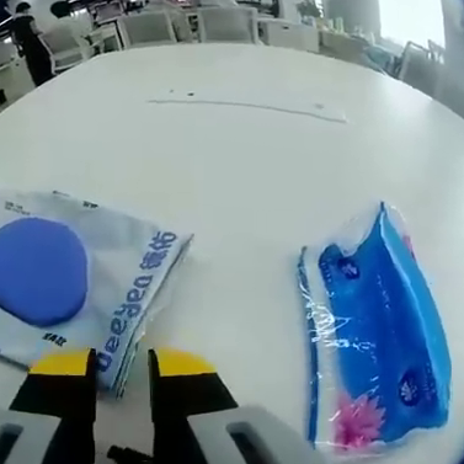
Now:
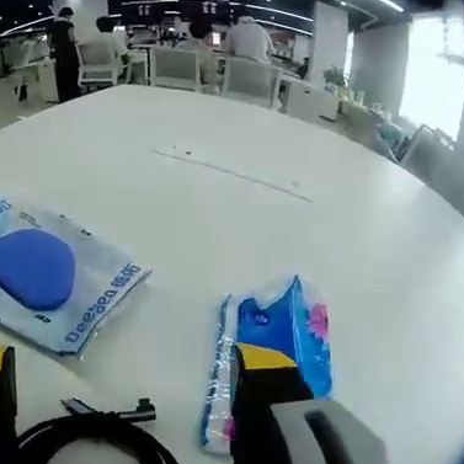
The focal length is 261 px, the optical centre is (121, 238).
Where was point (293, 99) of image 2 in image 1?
[273, 38]
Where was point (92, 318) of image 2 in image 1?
[125, 326]
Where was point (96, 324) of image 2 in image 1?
[133, 333]
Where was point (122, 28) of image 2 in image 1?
[84, 11]
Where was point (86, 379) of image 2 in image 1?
[136, 415]
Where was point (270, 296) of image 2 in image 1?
[355, 236]
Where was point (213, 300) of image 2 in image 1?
[283, 260]
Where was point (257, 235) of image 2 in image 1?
[303, 165]
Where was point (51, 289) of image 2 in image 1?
[60, 294]
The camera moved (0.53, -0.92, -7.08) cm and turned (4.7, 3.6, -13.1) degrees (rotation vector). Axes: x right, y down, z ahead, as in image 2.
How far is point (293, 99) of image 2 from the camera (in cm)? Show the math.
In image 1: (273, 38)
Lens distortion: too large to triangulate
Depth by eye ~ 202.7 cm
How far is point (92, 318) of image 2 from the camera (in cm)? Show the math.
In image 1: (125, 326)
Lens distortion: small
Without the rotation = (125, 326) rotated by (-4.7, -3.6, 13.1) degrees = (85, 347)
Disparity in y = 347 - 318 = 29 px
Pixels from centre = 347 - 238 = 109 px
Depth = (focal length * move down - pixels from centre * move ahead) / disparity = (261 * (-0.92) - 109 * (-7.08)) / 29 = (-240.12 - (-771.72)) / 29 = 531.6 / 29 = 18.3 cm
